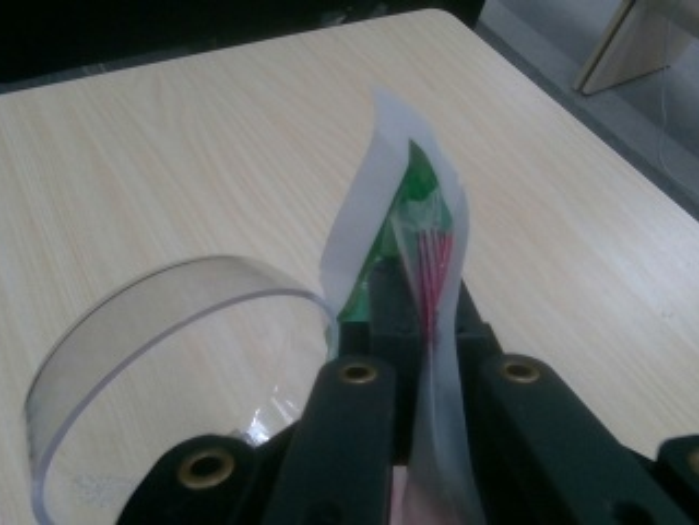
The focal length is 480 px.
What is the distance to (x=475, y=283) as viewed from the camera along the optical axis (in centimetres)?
33.1

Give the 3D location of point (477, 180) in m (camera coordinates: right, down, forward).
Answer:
(0.106, -0.068, 0.389)

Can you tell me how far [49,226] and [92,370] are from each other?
273 mm

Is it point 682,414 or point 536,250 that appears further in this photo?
point 536,250

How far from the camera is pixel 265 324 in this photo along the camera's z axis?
0.29 meters

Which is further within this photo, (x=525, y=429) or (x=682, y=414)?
(x=682, y=414)

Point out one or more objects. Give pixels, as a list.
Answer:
- clear round cup [173,313]

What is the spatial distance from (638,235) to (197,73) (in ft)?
1.31

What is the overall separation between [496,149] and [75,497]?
38.4cm

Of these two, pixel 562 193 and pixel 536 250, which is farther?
pixel 562 193

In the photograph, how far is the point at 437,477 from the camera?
7.2 cm

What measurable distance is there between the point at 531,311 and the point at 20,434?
30.8cm

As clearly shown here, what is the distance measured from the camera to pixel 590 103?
1529mm

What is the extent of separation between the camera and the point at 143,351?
0.09 metres

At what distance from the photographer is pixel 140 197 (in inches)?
13.23

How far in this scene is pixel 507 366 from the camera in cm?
7.1

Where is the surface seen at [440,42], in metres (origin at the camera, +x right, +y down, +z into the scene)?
(0.096, -0.233, 0.498)

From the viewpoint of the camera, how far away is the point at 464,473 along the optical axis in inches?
2.80
